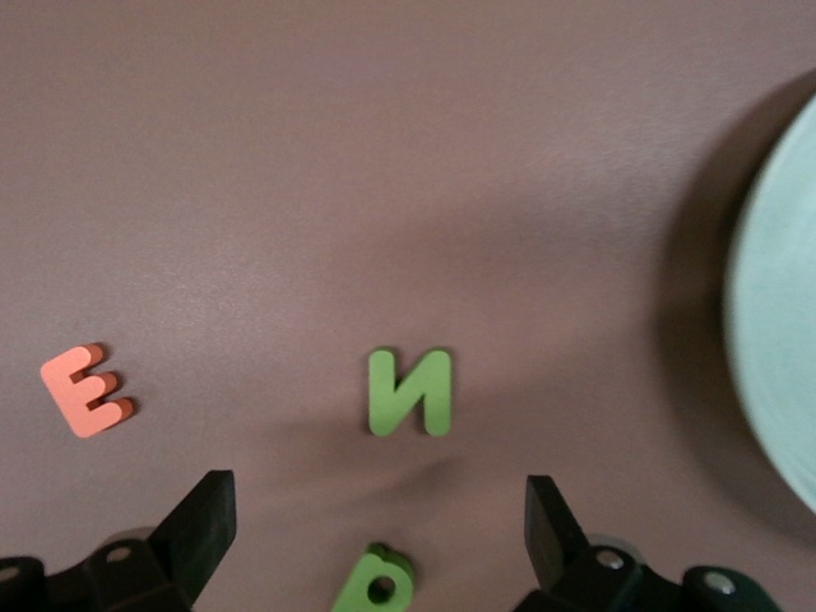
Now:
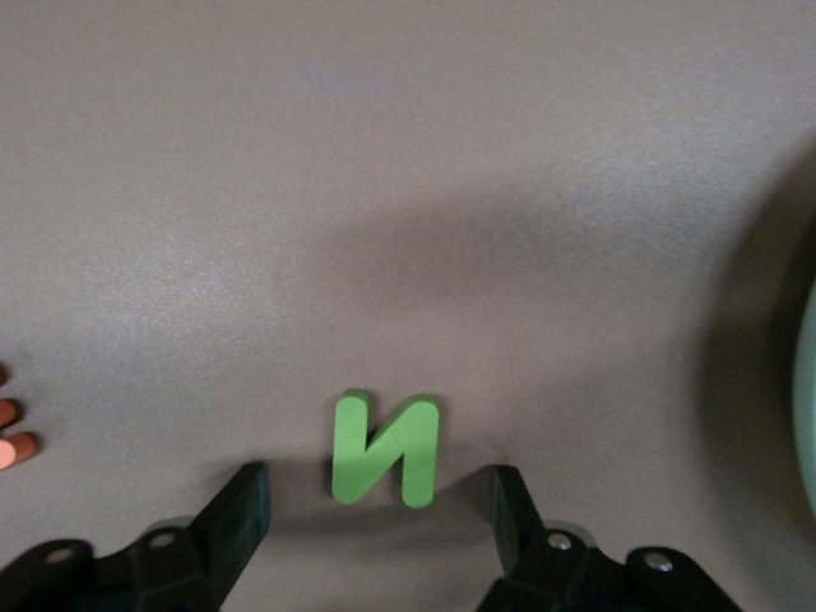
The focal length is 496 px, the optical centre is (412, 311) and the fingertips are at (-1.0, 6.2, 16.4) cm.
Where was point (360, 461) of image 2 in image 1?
[390, 401]
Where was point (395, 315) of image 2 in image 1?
[411, 285]
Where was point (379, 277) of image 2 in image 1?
[396, 256]
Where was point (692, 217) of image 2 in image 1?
[651, 212]
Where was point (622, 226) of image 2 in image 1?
[597, 223]
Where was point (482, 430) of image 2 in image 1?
[486, 373]
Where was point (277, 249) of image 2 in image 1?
[314, 239]
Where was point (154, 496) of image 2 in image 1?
[228, 443]
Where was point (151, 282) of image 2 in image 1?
[216, 272]
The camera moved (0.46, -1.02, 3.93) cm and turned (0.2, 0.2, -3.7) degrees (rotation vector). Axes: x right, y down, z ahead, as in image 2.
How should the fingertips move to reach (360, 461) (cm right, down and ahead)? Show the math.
Same point in image 1: (390, 401)
Lens distortion: small
Without the rotation = (390, 401) rotated by (-0.2, -0.2, 3.7) degrees = (382, 401)
Shift in y = 401 - 461 = -60 px
Pixels from centre = 401 - 311 = 90 px
Depth = (focal length * move down - pixels from centre * move ahead) / shift = (496 * (-1.02) - 90 * 3.93) / (-60) = (-505.92 - 353.7) / (-60) = -859.62 / (-60) = 14.3 cm
Right of the camera = (x - centre x) * depth / focal length = (360 - 412) * 14.3 / 496 = -1.5 cm
Down from the camera = (y - centre y) * depth / focal length = (461 - 311) * 14.3 / 496 = 4.3 cm
From the fingertips = (right, down, depth) - fingertips = (-1.5, 4.3, 14.3) - (-1.0, 6.2, 16.4) = (-0.5, -1.9, -2.1) cm
Would the fingertips close on that exact spot? no
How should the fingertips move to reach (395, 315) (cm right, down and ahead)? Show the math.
Same point in image 1: (411, 285)
Lens distortion: small
Without the rotation = (411, 285) rotated by (-0.2, -0.2, 3.7) degrees = (411, 287)
Shift in y = 287 - 315 = -28 px
Pixels from centre = 287 - 311 = -24 px
Depth = (focal length * move down - pixels from centre * move ahead) / shift = (496 * (-1.02) - (-24) * 3.93) / (-28) = (-505.92 - (-94.32)) / (-28) = -411.6 / (-28) = 14.7 cm
Right of the camera = (x - centre x) * depth / focal length = (395 - 412) * 14.7 / 496 = -0.5 cm
Down from the camera = (y - centre y) * depth / focal length = (315 - 311) * 14.7 / 496 = 0.1 cm
From the fingertips = (right, down, depth) - fingertips = (-0.5, 0.1, 14.7) - (-1.0, 6.2, 16.4) = (0.5, -6.1, -1.7) cm
Would the fingertips close on that exact spot? no
